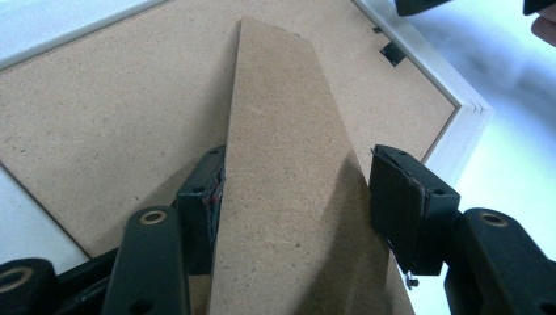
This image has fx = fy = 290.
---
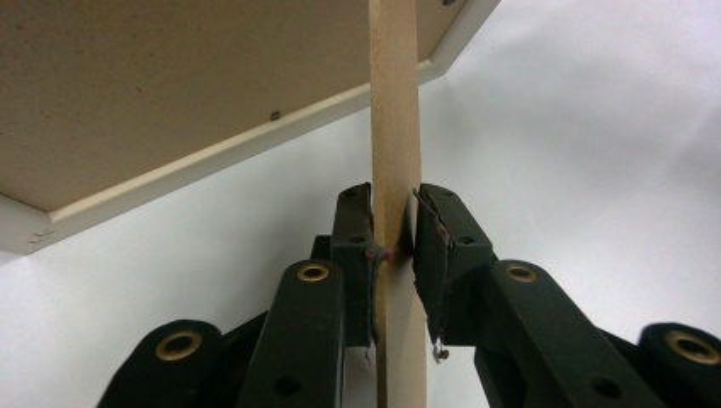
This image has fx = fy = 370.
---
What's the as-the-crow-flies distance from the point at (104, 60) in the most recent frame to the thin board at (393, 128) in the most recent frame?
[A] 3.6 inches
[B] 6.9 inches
[A] 3.6 inches
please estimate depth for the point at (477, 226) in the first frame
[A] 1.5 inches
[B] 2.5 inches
[B] 2.5 inches
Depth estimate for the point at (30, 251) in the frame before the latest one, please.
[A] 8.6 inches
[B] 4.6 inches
[B] 4.6 inches
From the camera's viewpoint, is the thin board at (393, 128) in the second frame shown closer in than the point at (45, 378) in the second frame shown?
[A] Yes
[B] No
[A] Yes
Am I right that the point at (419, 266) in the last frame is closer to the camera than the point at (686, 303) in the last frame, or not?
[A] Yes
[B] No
[A] Yes
